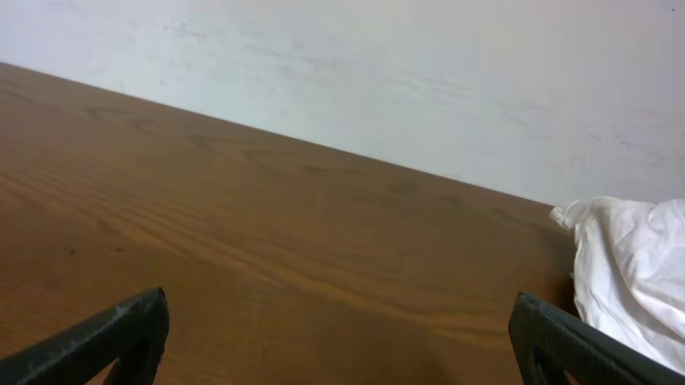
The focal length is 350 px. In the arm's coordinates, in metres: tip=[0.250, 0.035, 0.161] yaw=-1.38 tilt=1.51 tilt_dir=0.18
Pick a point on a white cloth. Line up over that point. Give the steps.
White cloth: pixel (628, 266)
Going straight down, the gripper lands: below the picture
Gap right in the picture: about 0.263 m
Gap up in the picture: about 0.166 m
Picture right, in the arm's axes = (cos(yaw), sin(yaw)) = (cos(-1.38), sin(-1.38)) = (0.190, -0.982)
Picture up, in the arm's axes = (-sin(yaw), cos(yaw)) = (0.982, 0.190)
Move = gap right * picture right + gap up * picture up = 0.263 * (0.190, -0.982) + 0.166 * (0.982, 0.190) = (0.213, -0.227) m
Target = tip + move = (0.250, 0.035) + (0.213, -0.227) = (0.463, -0.192) m
Length of the move = sqrt(0.213^2 + (-0.227)^2) = 0.311 m
Lined up already (within 0.02 m)? 0.311 >= 0.02, so no
